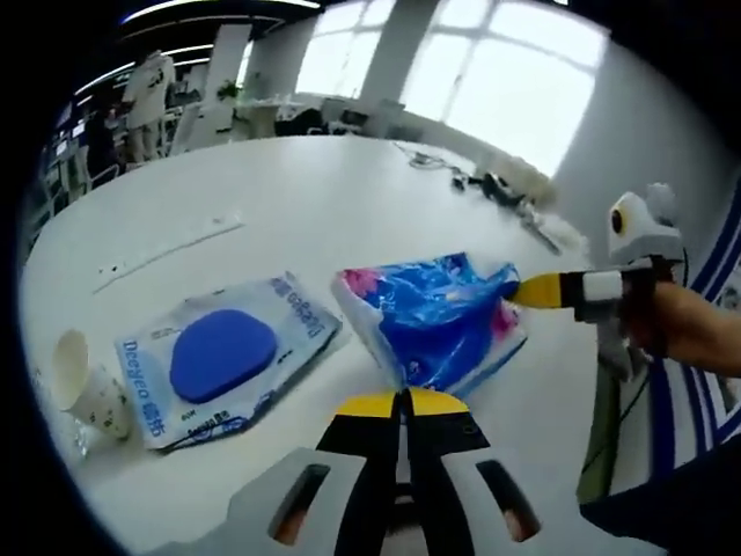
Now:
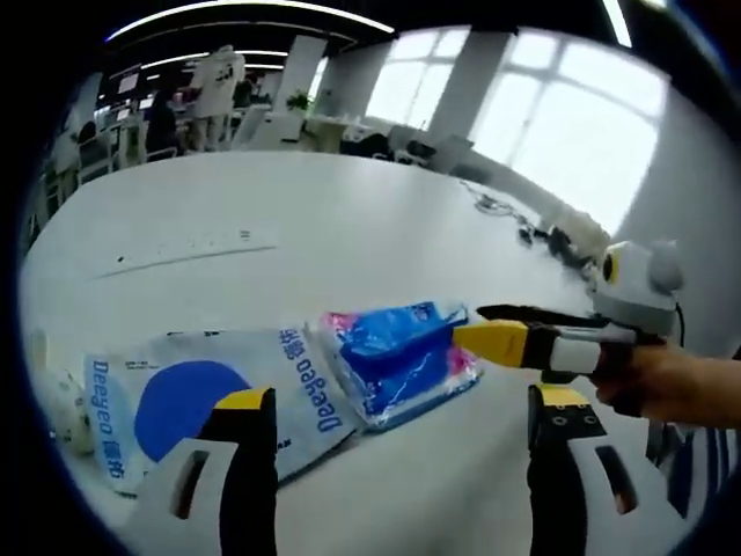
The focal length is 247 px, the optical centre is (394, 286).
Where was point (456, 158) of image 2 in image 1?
[389, 121]
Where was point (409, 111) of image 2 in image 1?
[339, 82]
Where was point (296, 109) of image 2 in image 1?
[227, 98]
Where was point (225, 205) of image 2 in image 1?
[192, 202]
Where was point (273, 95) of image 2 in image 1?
[201, 89]
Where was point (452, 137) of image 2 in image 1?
[383, 101]
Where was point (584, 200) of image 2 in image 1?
[520, 147]
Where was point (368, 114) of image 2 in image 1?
[298, 90]
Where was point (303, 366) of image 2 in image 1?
[292, 298]
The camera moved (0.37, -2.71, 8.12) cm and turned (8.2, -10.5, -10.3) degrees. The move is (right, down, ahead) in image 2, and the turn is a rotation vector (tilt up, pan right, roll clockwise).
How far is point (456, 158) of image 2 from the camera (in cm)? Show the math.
In image 1: (389, 121)
Lens distortion: too large to triangulate
Depth ≈ 167.0 cm
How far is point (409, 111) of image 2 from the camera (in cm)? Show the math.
In image 1: (339, 82)
Lens distortion: too large to triangulate
Depth ≈ 278.9 cm
